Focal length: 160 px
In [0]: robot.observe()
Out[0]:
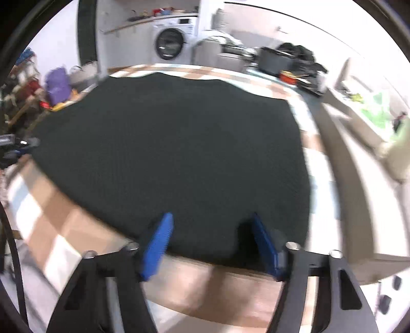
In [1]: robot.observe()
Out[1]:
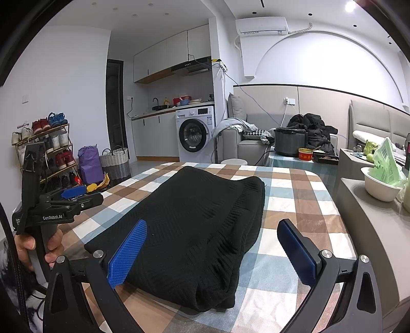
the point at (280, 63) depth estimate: 1.98 metres
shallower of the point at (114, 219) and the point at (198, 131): the point at (114, 219)
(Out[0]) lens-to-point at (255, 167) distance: 0.17 metres
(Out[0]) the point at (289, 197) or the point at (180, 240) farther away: the point at (289, 197)
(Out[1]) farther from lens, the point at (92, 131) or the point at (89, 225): the point at (92, 131)
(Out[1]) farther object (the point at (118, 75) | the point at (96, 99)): the point at (118, 75)
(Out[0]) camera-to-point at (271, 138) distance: 0.21 metres
